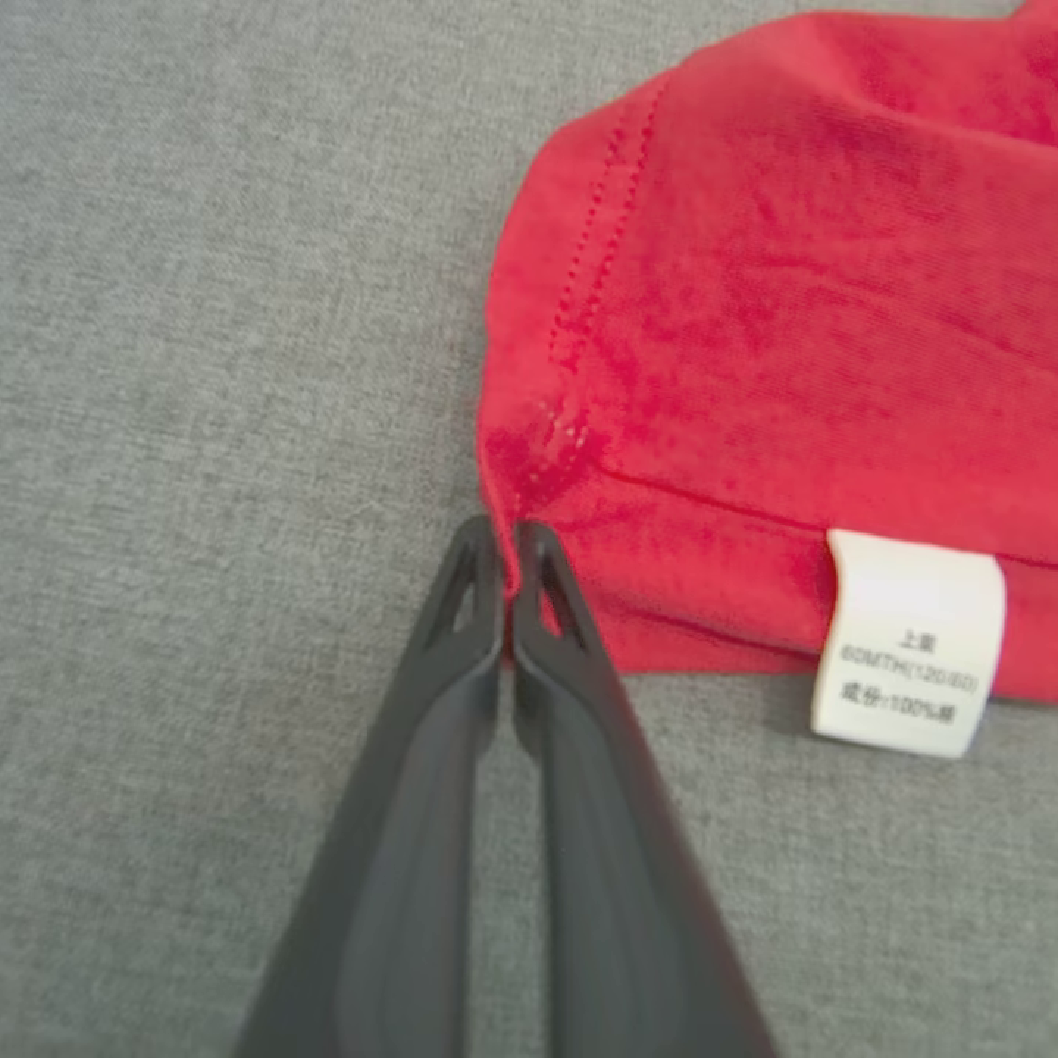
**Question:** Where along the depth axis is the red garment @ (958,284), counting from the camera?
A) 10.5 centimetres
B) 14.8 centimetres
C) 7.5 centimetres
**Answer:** A

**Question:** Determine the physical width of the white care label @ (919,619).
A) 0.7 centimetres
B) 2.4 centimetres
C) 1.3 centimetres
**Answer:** B

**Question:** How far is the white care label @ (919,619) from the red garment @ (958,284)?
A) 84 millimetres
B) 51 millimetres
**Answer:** B

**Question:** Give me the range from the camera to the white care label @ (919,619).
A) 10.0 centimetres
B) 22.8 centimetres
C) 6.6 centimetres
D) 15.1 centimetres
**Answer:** A

